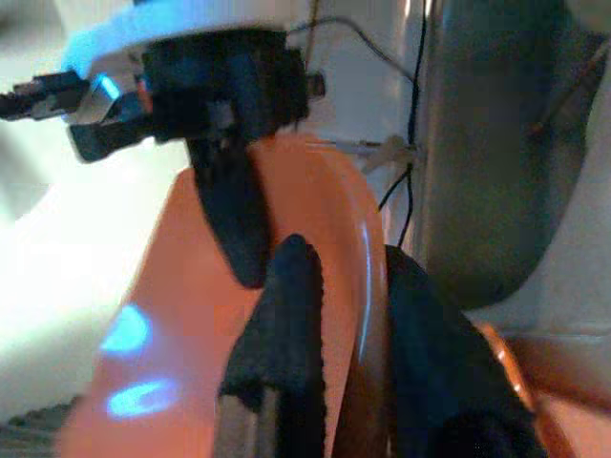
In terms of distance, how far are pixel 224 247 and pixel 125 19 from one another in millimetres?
96

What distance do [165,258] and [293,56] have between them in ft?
0.44

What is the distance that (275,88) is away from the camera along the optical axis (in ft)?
0.46

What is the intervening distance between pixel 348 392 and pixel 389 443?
10 mm

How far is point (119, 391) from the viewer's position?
22.3 centimetres

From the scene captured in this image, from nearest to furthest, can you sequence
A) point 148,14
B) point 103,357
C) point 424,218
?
point 148,14
point 103,357
point 424,218

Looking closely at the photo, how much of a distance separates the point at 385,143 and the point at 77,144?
1.511 ft

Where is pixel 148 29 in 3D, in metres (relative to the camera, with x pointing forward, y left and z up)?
(0.122, 0.051, 0.064)

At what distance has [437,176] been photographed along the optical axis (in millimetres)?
507

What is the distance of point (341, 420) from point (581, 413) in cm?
7.8

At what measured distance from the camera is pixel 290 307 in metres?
0.07

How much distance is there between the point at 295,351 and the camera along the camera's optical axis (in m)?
0.06

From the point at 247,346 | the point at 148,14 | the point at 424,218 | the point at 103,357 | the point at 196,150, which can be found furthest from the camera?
the point at 424,218

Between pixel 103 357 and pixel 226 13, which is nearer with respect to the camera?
pixel 226 13

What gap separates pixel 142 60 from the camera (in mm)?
140

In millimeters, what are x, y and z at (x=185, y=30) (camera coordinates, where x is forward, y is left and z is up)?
(121, 38, 63)

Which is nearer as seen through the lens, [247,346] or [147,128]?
[247,346]

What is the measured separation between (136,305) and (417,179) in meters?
0.43

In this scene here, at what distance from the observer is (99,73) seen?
0.16 metres

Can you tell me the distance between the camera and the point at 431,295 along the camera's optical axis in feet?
0.24

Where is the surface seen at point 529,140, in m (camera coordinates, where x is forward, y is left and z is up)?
(0.493, -0.286, 0.116)

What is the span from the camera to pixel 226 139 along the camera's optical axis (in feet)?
0.48

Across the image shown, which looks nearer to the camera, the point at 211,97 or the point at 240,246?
the point at 211,97
